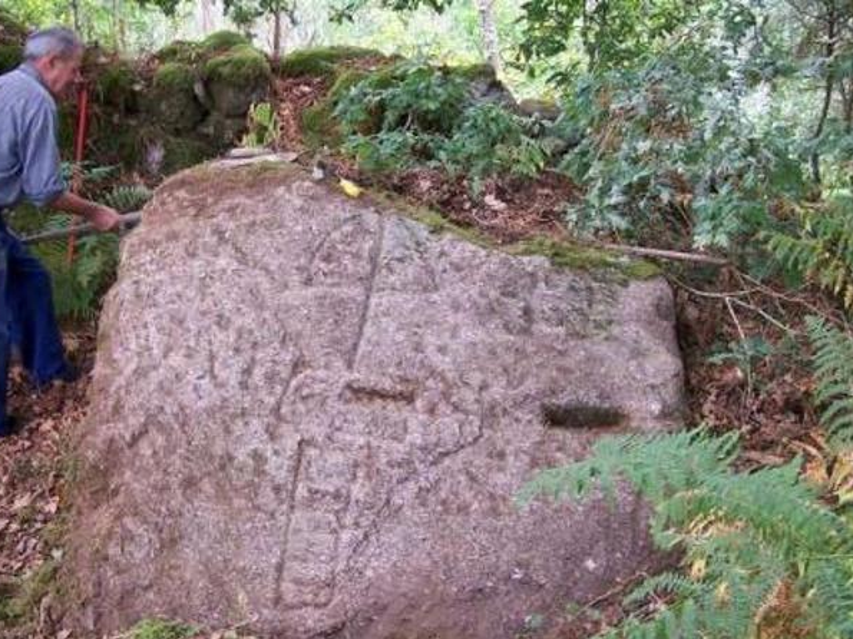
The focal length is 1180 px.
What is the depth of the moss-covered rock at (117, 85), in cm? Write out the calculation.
Edge pixels: (119, 58), (119, 111)
Physical size ≈ 34.7 cm
Apparent size = 111 − 58 = 53 px
Depth = focal length × physical size ÷ apparent size = 1180 × 34.7 ÷ 53 = 772.6 cm
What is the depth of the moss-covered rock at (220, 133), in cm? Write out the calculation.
Edge pixels: (198, 126), (247, 126)
Physical size ≈ 31.9 cm
Apparent size = 247 − 198 = 49 px
Depth = focal length × physical size ÷ apparent size = 1180 × 31.9 ÷ 49 = 768.2 cm
